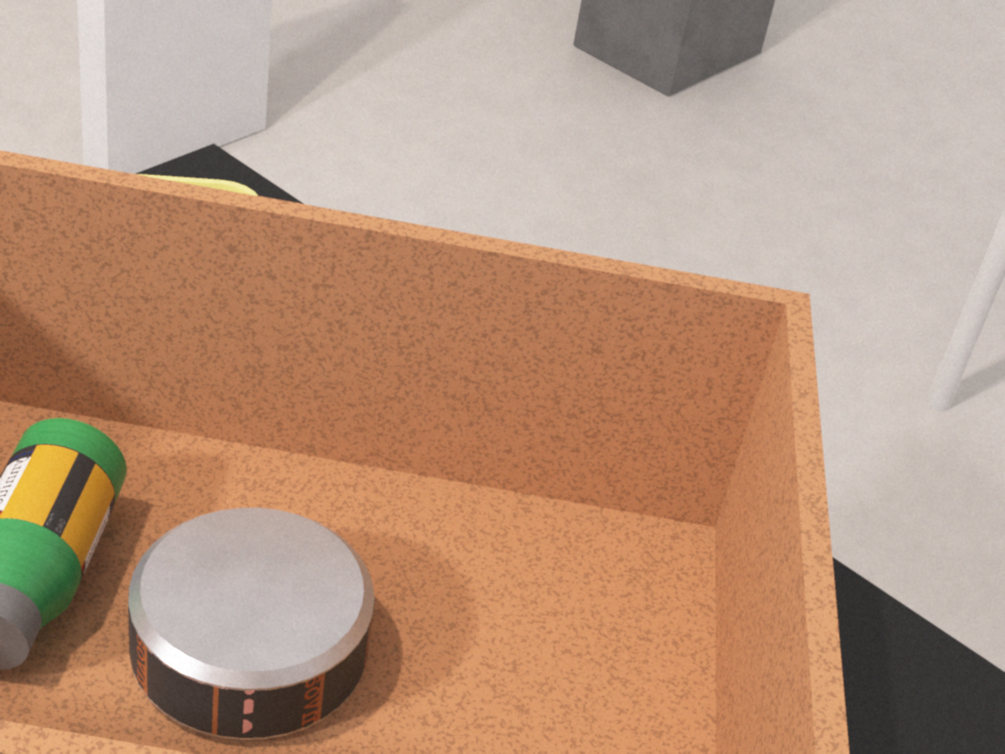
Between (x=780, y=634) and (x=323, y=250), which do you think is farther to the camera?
(x=323, y=250)

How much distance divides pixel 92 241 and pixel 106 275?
0.016 meters

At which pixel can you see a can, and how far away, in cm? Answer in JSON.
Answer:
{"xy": [249, 622], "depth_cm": 52.6}

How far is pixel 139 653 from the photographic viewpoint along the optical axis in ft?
1.727

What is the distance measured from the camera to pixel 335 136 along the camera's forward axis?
2.138 meters

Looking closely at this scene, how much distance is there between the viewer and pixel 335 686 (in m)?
0.531

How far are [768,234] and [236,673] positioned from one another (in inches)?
65.99

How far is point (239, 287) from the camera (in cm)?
59.6

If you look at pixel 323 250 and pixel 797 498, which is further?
pixel 323 250

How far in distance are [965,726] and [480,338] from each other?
0.773 ft

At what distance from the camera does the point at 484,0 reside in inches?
99.69

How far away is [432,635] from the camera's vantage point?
1.902 ft

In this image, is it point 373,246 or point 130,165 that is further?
point 130,165

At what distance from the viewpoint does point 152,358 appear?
623 millimetres

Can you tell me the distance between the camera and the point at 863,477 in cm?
173.2

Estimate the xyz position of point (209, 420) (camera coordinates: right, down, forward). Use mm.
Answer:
(-121, 18, 640)

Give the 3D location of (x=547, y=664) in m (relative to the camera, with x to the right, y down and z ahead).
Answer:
(0.017, 0.107, 0.576)

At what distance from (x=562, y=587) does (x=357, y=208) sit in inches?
56.98
